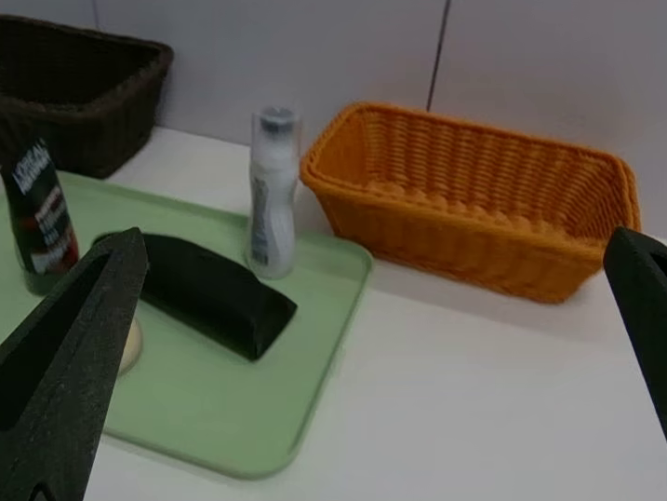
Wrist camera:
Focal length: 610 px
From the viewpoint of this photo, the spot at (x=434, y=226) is 51 cm away.
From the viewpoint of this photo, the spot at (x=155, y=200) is 61 cm away.
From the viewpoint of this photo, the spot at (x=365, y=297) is 53 cm away.
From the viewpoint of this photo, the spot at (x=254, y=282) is 48 cm away.
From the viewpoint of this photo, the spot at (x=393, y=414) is 43 cm away.
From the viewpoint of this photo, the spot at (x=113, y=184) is 62 cm away.
